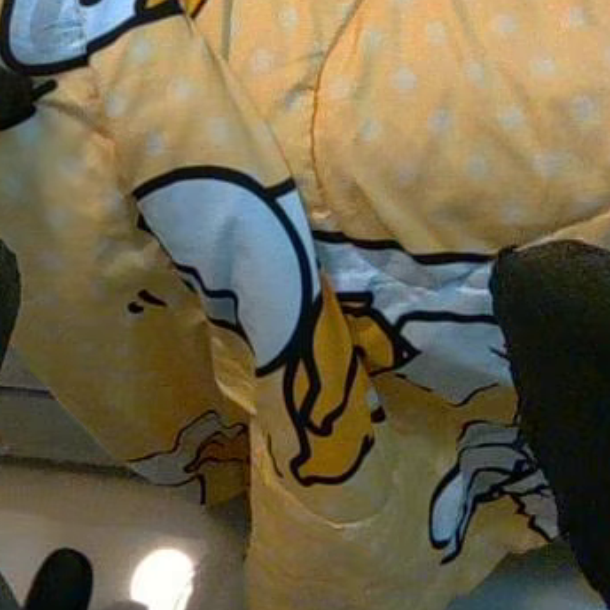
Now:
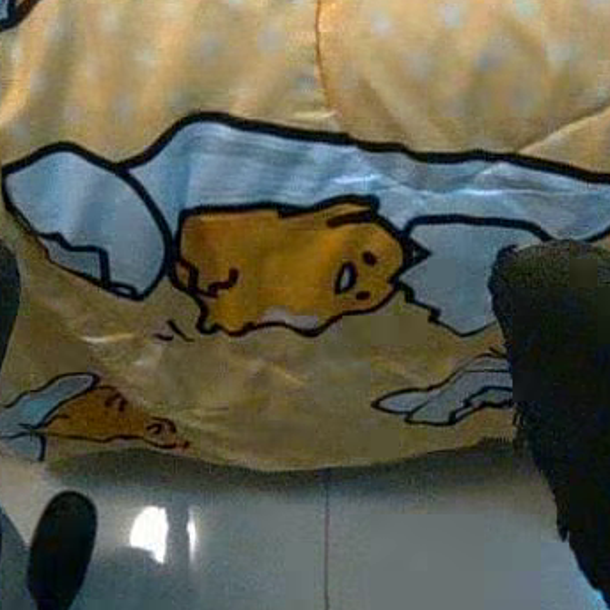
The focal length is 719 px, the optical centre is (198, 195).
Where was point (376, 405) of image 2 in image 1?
hidden
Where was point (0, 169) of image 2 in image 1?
hidden
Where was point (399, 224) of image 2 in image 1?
[392, 318]
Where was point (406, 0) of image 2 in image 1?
[398, 108]
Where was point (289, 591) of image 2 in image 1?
out of view
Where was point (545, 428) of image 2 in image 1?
on the gripper
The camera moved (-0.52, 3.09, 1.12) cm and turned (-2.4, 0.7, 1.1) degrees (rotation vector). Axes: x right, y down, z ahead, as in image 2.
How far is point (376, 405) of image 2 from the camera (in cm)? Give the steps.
Same point in image 1: hidden, so can't triangulate
Estimated depth ≈ 50.8 cm
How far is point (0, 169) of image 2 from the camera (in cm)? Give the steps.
Same point in image 1: hidden, so can't triangulate
Estimated depth ≈ 37.1 cm
